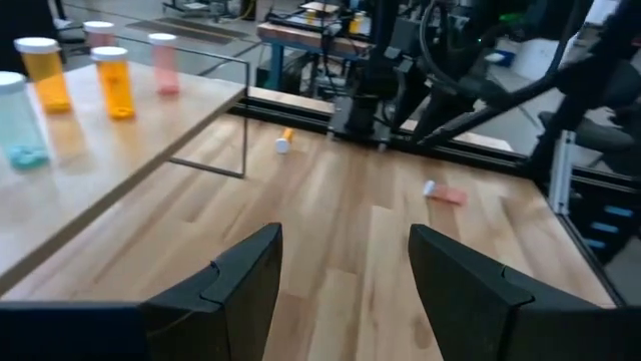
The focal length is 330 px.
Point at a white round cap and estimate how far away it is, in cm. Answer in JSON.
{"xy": [94, 26], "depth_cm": 34.6}
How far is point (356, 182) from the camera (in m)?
0.548
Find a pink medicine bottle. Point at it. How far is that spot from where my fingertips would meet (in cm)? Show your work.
Where the fingertips would meet: pixel (352, 240), depth ≈ 11.0 cm
Pink medicine bottle: pixel (163, 40), depth ≈ 34.3 cm
Forward = object depth − fingertip depth = 34.3 − 11.0 = 23.3 cm
Right of the fingertips ≈ -18.0 cm
Down from the fingertips ≈ -17.1 cm
Total distance = √(forward² + right² + down²) = √(23.3² + (-18.0)² + (-17.1)²) = 34.0 cm
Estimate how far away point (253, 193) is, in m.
0.483
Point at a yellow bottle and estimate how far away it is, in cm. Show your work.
Pixel: (107, 55)
Edges: (108, 48), (117, 118)
Size in the image = √((117 − 108)² + (118 − 48)²) = 71 px
Actual size ≈ 6.3 cm
Distance = focal length × actual size ÷ size in the image = 330 × 6.3 ÷ 71 = 29.3 cm
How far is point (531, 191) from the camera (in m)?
0.608
